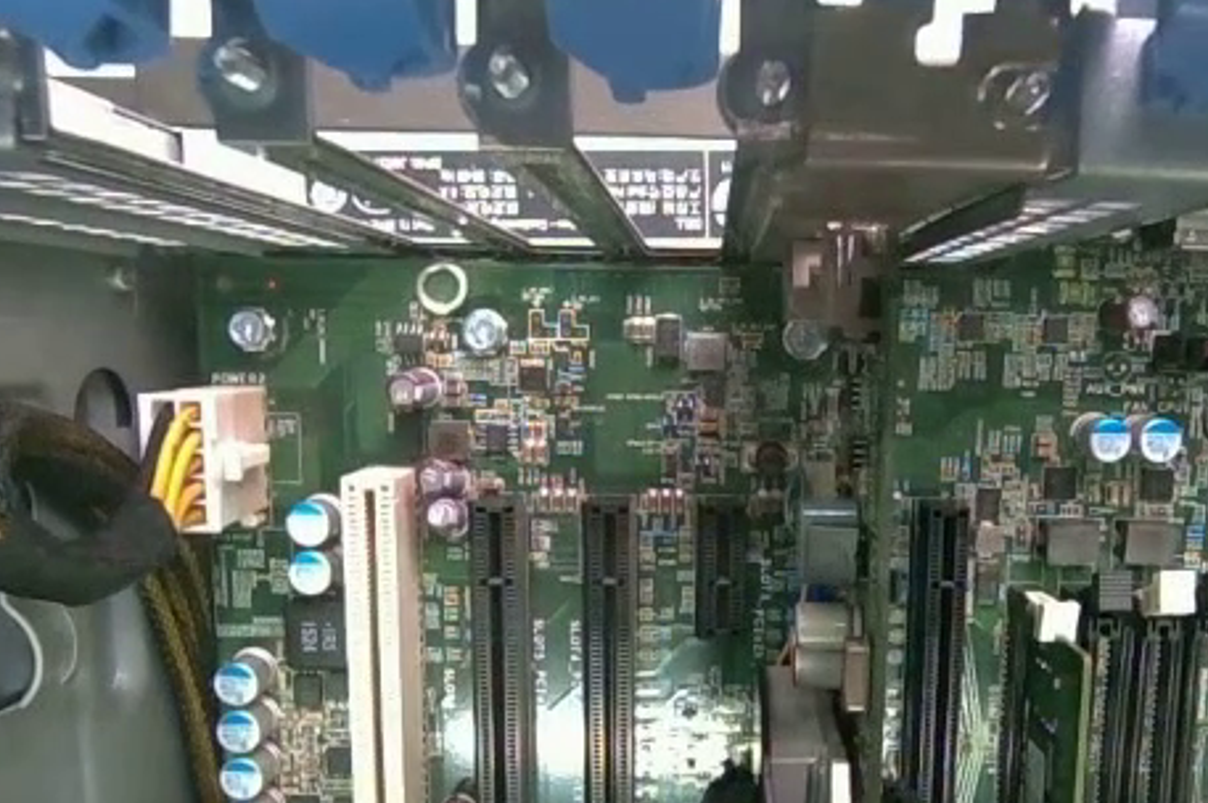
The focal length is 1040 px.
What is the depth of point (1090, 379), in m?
0.196
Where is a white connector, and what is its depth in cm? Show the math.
Location: (228, 410)
Edges: (201, 387), (208, 532)
Size in pixels = √((208 - 201)² + (532 - 387)²) = 145 px
Physical size ≈ 2.4 cm
Distance = focal length · physical size / size in pixels = 1040 · 2.4 / 145 = 17.2 cm
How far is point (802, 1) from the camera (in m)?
0.080
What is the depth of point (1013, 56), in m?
0.081
